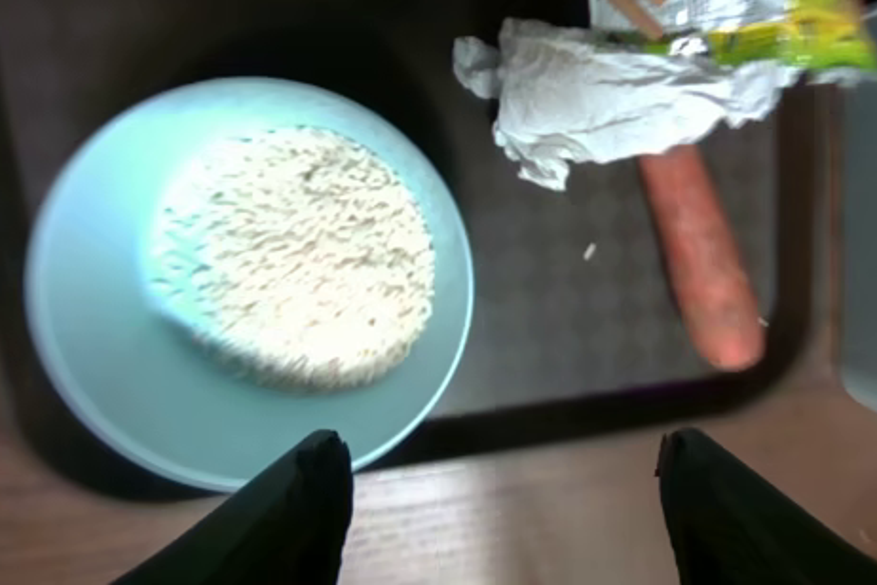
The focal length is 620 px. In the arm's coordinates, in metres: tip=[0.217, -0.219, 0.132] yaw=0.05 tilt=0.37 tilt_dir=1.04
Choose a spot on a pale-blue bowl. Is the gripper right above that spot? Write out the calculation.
Pale-blue bowl: pixel (185, 416)
Going straight down, the gripper lands at: (424, 294)
Error right in the image ~ -0.076 m
Error up in the image ~ -0.035 m
Image right, in the arm's axes = (cos(yaw), sin(yaw)) = (cos(0.05), sin(0.05)) = (0.999, 0.050)
Image up, in the arm's axes = (-sin(yaw), cos(yaw)) = (-0.050, 0.999)
Move = error right * image right + error up * image up = -0.076 * (0.999, 0.050) + (-0.035) * (-0.050, 0.999) = (-0.074, -0.039) m
New position = tip + move = (0.217, -0.219) + (-0.074, -0.039) = (0.143, -0.258) m
Distance to move = sqrt((-0.074)**2 + (-0.039)**2) = 0.084 m
Lined up (within 0.02 m)? 0.084 >= 0.02, so no
